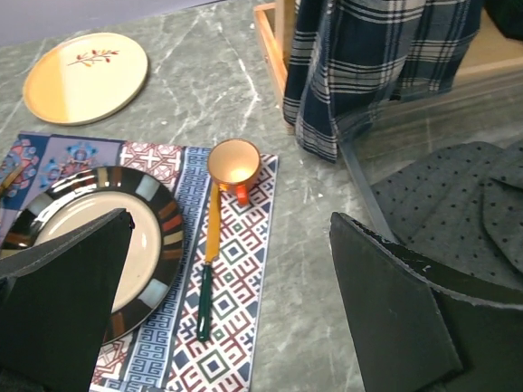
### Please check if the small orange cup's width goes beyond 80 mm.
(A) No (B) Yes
A

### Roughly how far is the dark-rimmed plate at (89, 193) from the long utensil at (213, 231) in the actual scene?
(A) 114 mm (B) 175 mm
B

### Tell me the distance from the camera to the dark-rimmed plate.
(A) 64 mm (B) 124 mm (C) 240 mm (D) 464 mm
D

